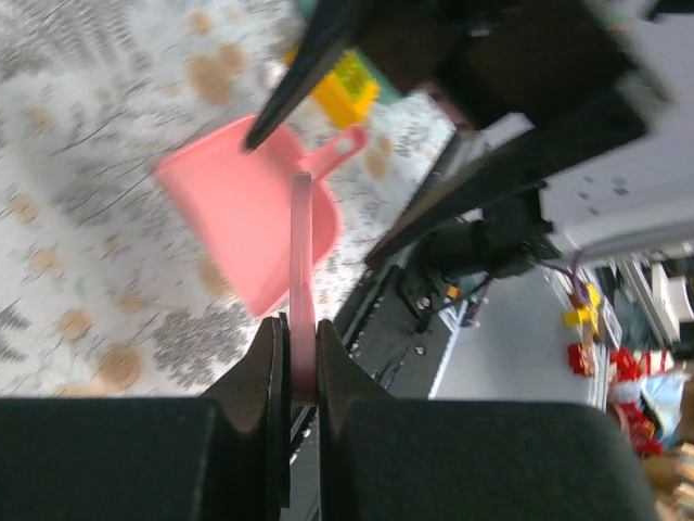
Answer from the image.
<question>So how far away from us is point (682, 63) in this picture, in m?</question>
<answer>0.625</answer>
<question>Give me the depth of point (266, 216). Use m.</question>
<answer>0.410</answer>
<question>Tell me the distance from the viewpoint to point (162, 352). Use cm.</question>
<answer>31.1</answer>
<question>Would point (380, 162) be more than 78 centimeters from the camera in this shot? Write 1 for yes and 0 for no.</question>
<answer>0</answer>
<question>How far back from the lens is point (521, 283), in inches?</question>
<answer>30.3</answer>
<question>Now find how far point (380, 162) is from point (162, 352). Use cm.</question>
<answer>35.1</answer>
